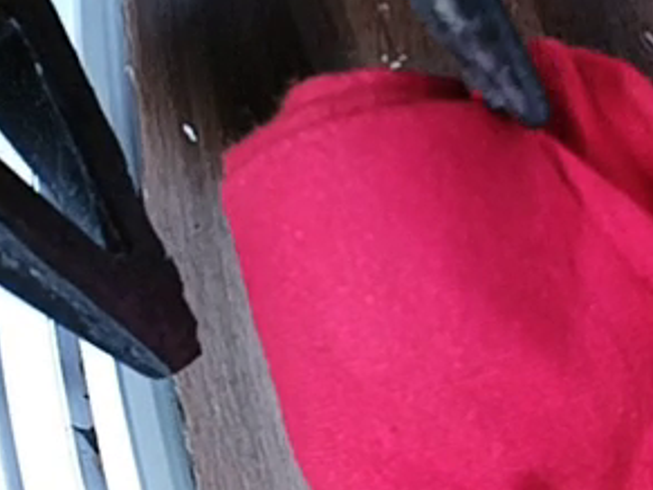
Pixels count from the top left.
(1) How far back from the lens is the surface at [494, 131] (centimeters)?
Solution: 8.3 cm
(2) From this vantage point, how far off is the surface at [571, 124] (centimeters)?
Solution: 9.4 cm
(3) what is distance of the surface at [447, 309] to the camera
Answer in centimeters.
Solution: 7.7 cm
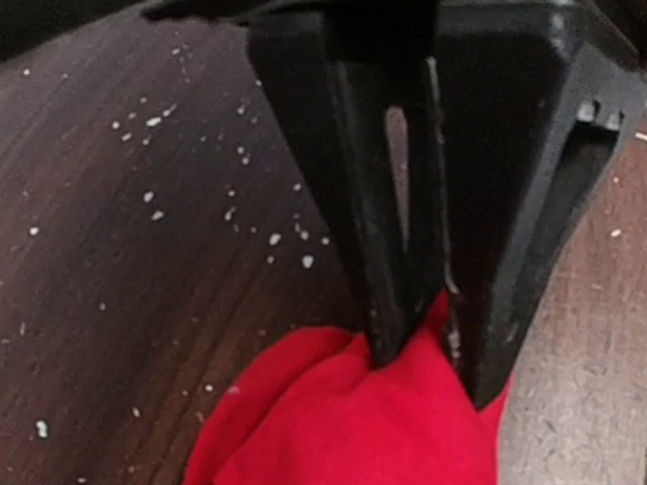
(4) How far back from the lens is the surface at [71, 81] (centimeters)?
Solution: 23.7 cm
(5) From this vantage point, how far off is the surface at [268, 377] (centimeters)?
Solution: 13.4 cm
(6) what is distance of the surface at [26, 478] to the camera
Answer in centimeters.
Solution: 12.9 cm
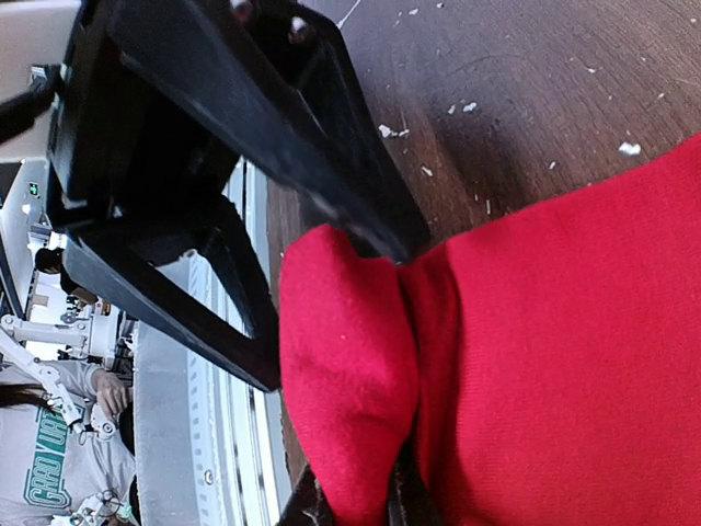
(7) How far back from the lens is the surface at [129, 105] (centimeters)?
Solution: 7.7 cm
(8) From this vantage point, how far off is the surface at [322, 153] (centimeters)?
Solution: 6.1 cm
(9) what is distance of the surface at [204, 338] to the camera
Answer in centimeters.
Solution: 9.3 cm
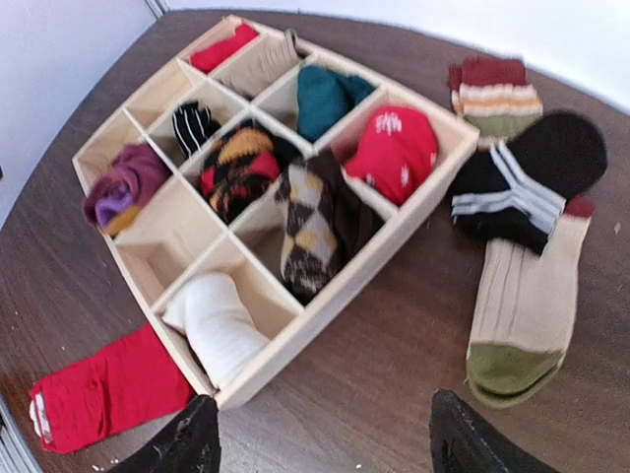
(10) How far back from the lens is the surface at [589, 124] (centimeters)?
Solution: 24.0 cm
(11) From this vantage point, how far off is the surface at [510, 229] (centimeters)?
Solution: 21.9 cm
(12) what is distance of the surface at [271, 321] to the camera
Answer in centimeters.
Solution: 25.3 cm
